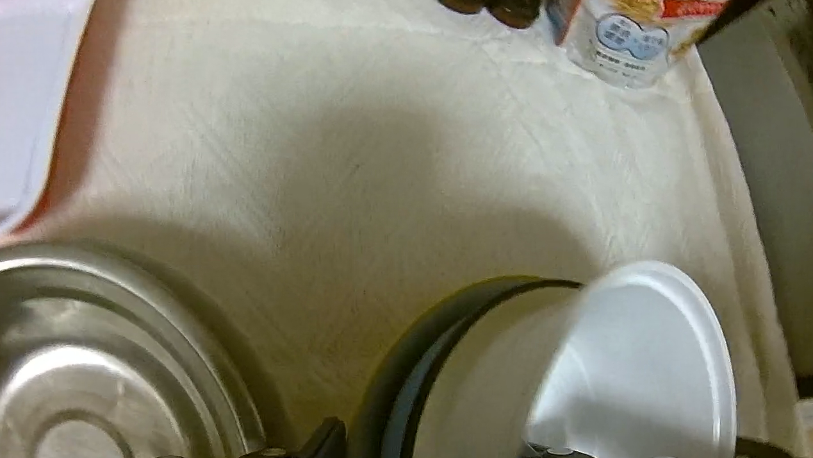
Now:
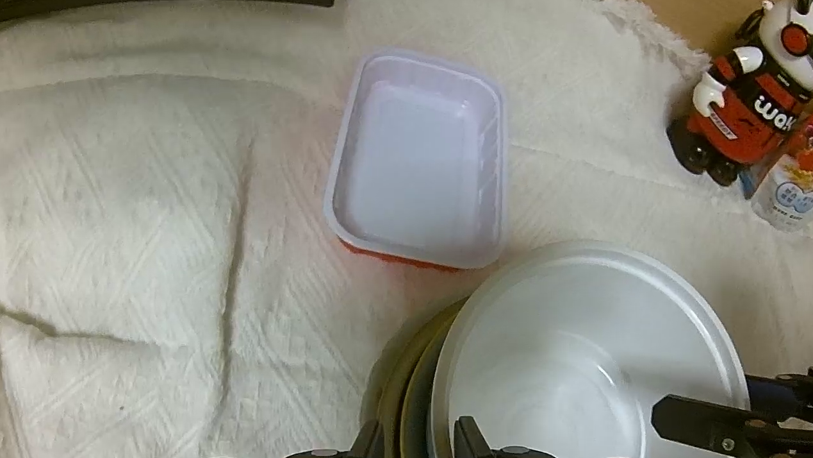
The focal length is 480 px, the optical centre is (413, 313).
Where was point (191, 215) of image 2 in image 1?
out of view
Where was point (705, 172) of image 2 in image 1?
[482, 11]
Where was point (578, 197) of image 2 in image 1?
[226, 72]
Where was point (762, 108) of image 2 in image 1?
out of view
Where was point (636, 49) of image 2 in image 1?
out of view
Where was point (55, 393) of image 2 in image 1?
out of view
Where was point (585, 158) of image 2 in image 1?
[252, 14]
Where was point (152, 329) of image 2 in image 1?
out of view
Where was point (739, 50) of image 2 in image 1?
out of view
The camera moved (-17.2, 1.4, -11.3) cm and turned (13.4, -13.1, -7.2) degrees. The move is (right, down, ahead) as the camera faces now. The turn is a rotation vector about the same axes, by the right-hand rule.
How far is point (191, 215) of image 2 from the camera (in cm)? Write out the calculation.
Same point in image 1: out of view, so can't triangulate
Depth by eye ≈ 26.9 cm
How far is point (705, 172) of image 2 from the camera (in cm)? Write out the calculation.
Same point in image 1: (482, 11)
Lens distortion: too large to triangulate
Depth by eye ≈ 44.3 cm
